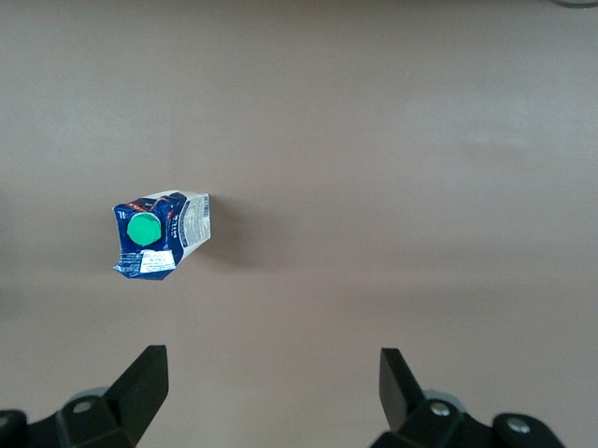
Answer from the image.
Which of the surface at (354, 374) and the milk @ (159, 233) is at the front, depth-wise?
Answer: milk @ (159, 233)
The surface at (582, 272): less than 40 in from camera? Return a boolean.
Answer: true
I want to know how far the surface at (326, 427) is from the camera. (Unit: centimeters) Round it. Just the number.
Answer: 63
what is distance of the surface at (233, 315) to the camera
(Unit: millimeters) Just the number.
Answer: 589
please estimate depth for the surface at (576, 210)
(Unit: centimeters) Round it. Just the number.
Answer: 59
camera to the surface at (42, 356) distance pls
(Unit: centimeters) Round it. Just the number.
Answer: 58
